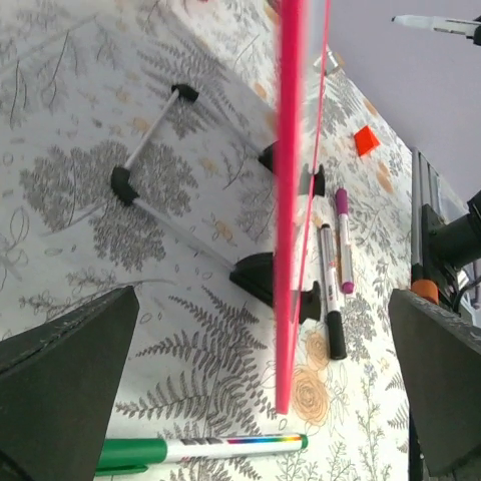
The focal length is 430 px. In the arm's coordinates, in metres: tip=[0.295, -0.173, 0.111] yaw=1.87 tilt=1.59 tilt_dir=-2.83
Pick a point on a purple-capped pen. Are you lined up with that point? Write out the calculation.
Purple-capped pen: pixel (348, 286)
Spot straight below the gripper: (121, 391)
Offset right in the picture ≈ 0.186 m
Offset up in the picture ≈ 0.149 m
Picture right, in the arm's axes = (cos(yaw), sin(yaw)) = (cos(1.87), sin(1.87)) = (-0.295, 0.956)
Picture up, in the arm's axes = (-sin(yaw), cos(yaw)) = (-0.956, -0.295)
Move = offset right × picture right + offset up × picture up = 0.186 × (-0.295, 0.956) + 0.149 × (-0.956, -0.295) = (-0.197, 0.134) m
Target = tip + move = (0.295, -0.173) + (-0.197, 0.134) = (0.098, -0.039) m
Distance to move = √((-0.197)² + 0.134²) = 0.238 m
Lined up (within 0.02 m)? 0.238 ≥ 0.02, so no
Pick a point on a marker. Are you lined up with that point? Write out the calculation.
Marker: pixel (328, 245)
Spot straight below the gripper: (121, 391)
Offset right in the picture ≈ 0.163 m
Offset up in the picture ≈ 0.184 m
Picture right, in the arm's axes = (cos(yaw), sin(yaw)) = (cos(1.87), sin(1.87)) = (-0.295, 0.956)
Picture up, in the arm's axes = (-sin(yaw), cos(yaw)) = (-0.956, -0.295)
Move = offset right × picture right + offset up × picture up = 0.163 × (-0.295, 0.956) + 0.184 × (-0.956, -0.295) = (-0.224, 0.102) m
Target = tip + move = (0.295, -0.173) + (-0.224, 0.102) = (0.071, -0.071) m
Distance to move = √((-0.224)² + 0.102²) = 0.246 m
Lined up (within 0.02 m)? 0.246 ≥ 0.02, so no
